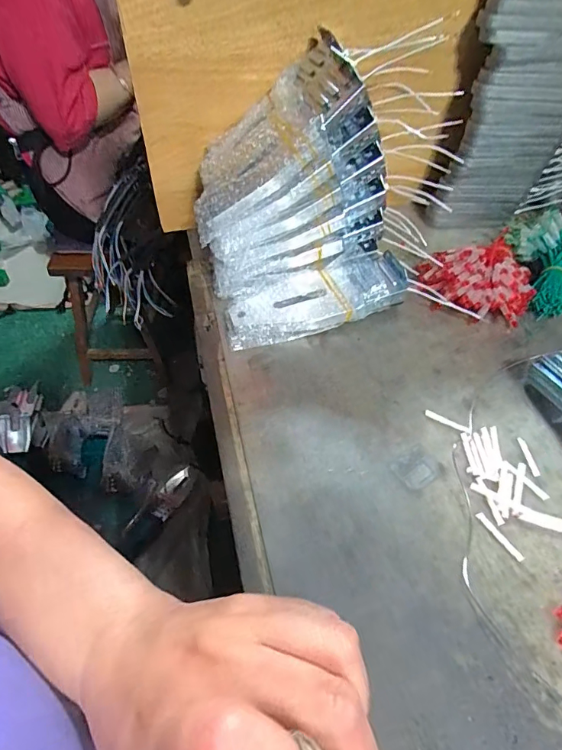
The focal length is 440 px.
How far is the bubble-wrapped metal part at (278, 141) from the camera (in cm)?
41.6
